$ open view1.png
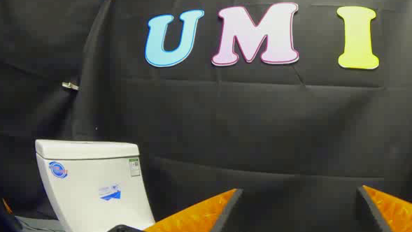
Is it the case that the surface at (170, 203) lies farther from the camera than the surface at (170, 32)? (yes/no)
no
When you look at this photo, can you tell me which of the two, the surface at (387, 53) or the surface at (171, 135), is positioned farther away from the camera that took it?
the surface at (171, 135)
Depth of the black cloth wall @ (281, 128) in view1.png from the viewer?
31 in
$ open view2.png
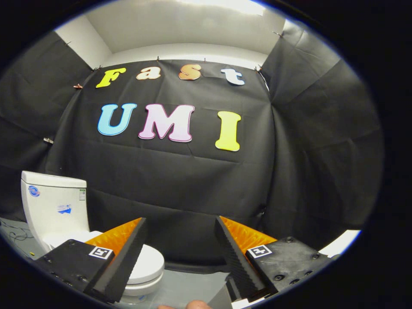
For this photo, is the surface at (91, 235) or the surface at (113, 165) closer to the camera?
the surface at (91, 235)
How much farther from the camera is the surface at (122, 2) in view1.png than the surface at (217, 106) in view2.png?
17 in
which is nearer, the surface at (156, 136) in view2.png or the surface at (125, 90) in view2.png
the surface at (156, 136) in view2.png
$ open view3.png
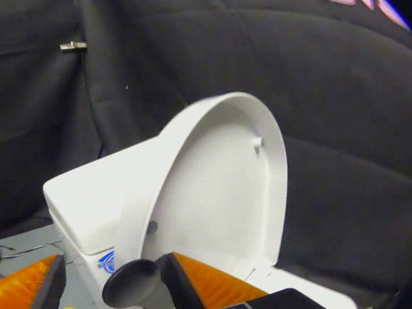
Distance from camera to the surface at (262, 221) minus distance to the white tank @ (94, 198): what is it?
10 in
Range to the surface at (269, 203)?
17 in
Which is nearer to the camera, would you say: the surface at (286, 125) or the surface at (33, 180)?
the surface at (286, 125)
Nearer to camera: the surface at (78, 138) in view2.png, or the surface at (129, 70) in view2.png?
the surface at (78, 138) in view2.png
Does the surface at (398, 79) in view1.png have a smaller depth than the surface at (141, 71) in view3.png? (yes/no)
yes
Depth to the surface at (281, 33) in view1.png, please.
33 in
